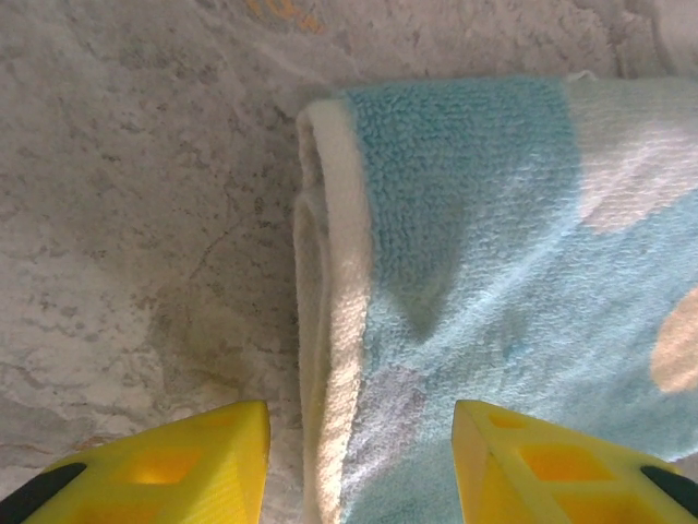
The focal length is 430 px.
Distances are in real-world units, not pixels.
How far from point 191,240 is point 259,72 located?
0.109 ft

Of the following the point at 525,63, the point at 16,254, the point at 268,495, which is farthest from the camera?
the point at 268,495

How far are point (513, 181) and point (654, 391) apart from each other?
10.4 cm

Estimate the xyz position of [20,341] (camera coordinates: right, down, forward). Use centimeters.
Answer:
(-6.1, 1.4, 7.7)

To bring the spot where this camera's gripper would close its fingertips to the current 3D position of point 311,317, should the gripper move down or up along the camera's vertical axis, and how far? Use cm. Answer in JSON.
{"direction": "up", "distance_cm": 2.4}

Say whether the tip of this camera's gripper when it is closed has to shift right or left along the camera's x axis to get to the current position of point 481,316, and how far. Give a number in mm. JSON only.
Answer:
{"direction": "right", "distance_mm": 27}

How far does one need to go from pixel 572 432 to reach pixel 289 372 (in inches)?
2.39

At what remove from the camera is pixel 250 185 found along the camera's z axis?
0.267ft

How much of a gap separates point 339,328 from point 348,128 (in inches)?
1.44

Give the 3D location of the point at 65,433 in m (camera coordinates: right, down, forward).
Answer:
(-0.060, 0.035, 0.088)

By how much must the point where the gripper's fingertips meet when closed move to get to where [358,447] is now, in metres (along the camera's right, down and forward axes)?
(0.000, 0.008, 0.006)

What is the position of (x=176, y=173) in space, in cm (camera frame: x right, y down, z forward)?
(-3.2, -1.6, 7.6)

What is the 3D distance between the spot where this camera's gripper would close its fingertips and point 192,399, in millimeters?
38

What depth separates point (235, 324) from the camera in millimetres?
92

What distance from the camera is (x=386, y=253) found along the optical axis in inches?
3.12

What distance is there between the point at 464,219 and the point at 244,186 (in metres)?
0.043

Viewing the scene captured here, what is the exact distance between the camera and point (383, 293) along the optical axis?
0.269 feet

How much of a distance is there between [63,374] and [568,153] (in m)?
0.110

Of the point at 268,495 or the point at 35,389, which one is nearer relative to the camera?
the point at 35,389

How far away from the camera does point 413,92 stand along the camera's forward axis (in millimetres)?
78

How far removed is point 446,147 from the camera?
0.260 ft

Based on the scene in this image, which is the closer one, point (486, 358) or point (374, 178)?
point (374, 178)

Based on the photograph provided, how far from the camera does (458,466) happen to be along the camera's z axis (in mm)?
88

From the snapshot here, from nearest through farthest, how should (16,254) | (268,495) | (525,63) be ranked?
(16,254) → (525,63) → (268,495)

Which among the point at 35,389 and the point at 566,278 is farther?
the point at 566,278

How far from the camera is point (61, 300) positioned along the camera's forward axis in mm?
77

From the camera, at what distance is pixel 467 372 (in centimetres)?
10.1
